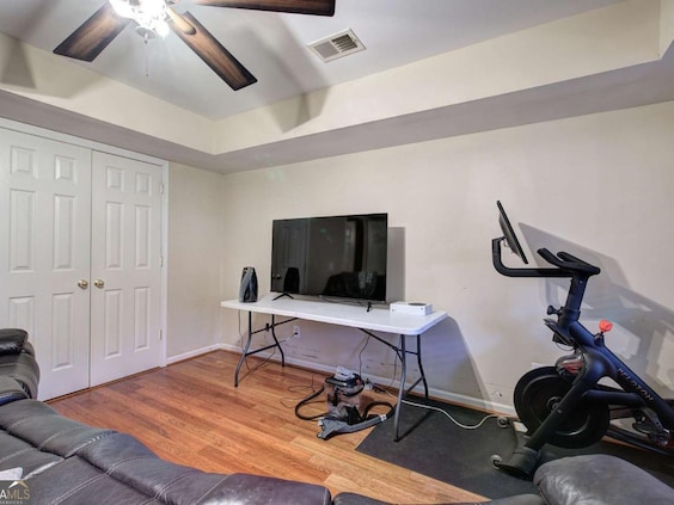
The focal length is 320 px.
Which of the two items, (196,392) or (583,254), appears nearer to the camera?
(583,254)

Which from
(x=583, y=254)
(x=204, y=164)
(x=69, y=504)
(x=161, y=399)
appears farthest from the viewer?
(x=204, y=164)

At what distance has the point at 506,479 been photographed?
1.69 metres

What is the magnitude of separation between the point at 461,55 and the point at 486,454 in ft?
7.99

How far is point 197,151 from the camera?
3.04m

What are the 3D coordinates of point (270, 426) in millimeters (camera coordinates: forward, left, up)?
(2208, 457, -1203)

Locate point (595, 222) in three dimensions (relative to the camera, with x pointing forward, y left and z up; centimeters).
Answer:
(213, -173, 20)

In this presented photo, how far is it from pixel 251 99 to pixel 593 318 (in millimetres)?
3019

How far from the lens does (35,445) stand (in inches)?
35.9

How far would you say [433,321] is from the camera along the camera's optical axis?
2.20 metres

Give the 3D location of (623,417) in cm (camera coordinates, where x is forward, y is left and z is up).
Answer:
(180, -162, -93)

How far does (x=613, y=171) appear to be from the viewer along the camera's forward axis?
2082 mm

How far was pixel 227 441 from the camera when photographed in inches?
80.2

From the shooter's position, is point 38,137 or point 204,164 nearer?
point 38,137

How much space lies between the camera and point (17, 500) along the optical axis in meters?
0.64

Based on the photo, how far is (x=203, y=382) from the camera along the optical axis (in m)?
2.94

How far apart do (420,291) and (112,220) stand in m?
2.84

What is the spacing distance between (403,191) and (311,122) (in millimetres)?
965

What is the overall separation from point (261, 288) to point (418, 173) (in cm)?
209

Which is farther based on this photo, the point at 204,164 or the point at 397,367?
the point at 204,164

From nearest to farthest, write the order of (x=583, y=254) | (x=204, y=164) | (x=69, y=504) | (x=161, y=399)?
(x=69, y=504) < (x=583, y=254) < (x=161, y=399) < (x=204, y=164)

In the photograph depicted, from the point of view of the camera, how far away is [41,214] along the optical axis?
99.4 inches

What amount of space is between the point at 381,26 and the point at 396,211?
55.1 inches
